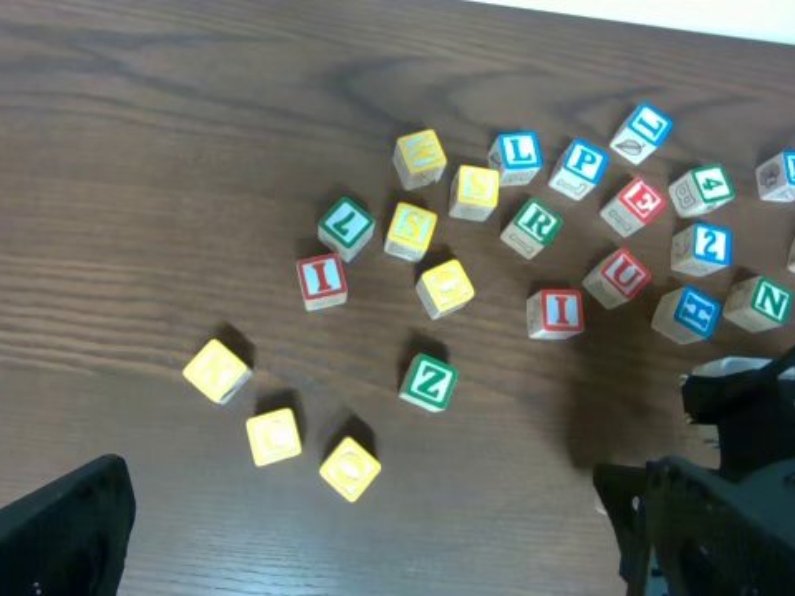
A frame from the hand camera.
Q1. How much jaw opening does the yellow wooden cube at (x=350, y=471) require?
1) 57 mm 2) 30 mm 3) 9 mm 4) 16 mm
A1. 2)

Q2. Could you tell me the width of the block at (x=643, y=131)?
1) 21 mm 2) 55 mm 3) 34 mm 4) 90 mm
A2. 3)

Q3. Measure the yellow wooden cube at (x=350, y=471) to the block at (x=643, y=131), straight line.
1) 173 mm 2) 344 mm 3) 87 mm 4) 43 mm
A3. 2)

